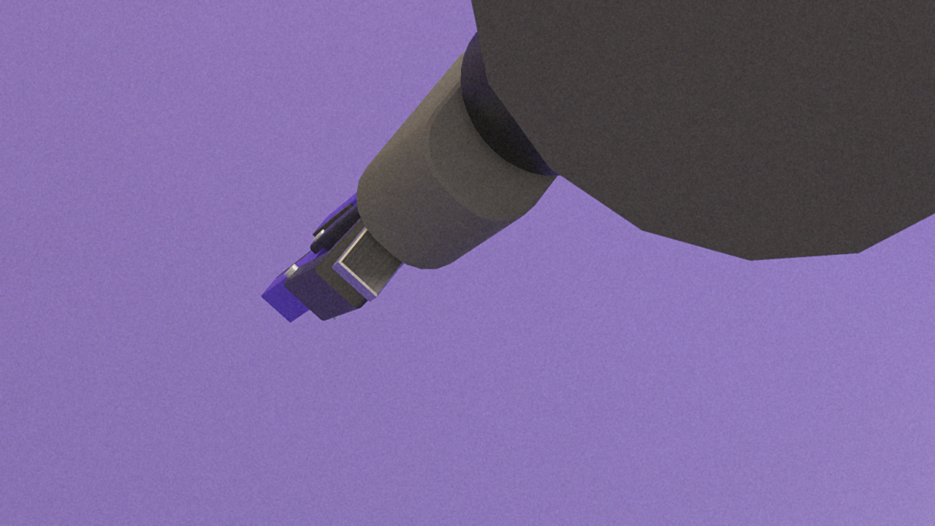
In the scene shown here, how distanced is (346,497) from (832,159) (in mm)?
539

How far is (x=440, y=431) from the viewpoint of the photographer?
3.045 ft

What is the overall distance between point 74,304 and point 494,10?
62.1 cm

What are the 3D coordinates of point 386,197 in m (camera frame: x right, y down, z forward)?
(-0.021, -0.017, 0.528)

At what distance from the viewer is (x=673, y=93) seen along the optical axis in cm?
39.2

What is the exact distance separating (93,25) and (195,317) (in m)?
0.238

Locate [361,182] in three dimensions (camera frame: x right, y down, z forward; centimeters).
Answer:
(-2.9, -2.2, 54.3)

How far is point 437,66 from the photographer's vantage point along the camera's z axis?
1.117 metres

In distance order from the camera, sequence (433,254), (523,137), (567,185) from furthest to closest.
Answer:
(567,185) > (433,254) > (523,137)

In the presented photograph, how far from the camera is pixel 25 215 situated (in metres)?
1.023

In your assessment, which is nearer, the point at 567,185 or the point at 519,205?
the point at 519,205

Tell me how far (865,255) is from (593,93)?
64.5 centimetres

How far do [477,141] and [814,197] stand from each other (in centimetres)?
13.3

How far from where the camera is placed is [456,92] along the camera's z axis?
51.3cm

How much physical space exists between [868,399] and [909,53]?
0.602 meters

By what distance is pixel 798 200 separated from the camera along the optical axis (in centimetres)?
39.9

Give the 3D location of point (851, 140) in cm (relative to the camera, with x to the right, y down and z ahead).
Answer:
(7.3, -2.3, 38.4)

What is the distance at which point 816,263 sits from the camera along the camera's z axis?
3.326 feet

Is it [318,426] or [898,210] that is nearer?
[898,210]

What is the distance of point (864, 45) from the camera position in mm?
369

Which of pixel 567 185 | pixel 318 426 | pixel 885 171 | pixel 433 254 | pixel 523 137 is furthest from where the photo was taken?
pixel 567 185

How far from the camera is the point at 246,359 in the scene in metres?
0.957
